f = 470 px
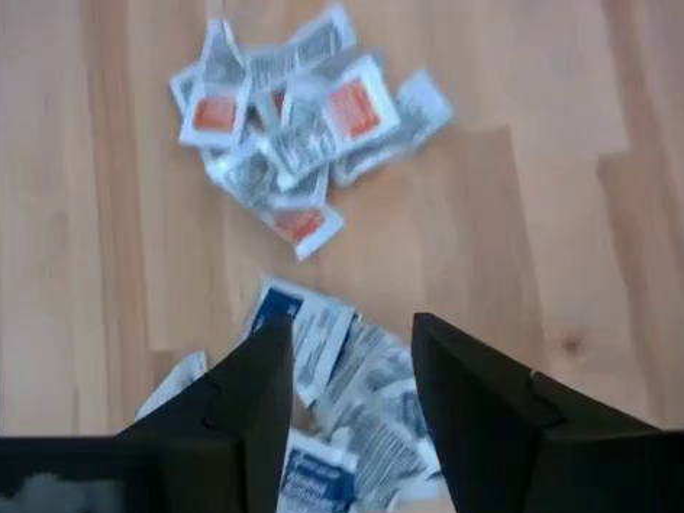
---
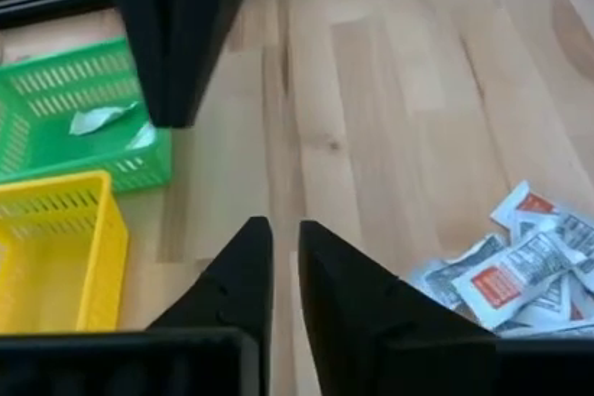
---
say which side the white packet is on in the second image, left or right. right
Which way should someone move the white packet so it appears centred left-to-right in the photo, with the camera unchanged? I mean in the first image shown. right
